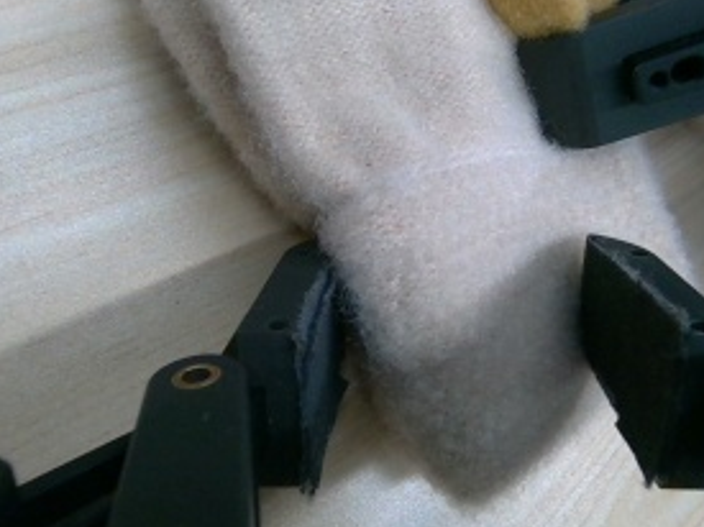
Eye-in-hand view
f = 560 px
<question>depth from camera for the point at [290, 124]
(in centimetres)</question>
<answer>The camera is 9.4 cm from the point at [290, 124].</answer>
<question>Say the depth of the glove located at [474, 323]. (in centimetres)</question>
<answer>Around 9.9 cm.</answer>
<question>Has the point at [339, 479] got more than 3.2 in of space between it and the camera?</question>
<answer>yes</answer>
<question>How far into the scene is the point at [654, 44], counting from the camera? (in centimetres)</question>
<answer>Roughly 9.4 cm from the viewpoint.</answer>
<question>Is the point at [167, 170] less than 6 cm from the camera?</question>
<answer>no</answer>
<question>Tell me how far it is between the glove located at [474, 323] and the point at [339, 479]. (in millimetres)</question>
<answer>They're about 38 mm apart.</answer>
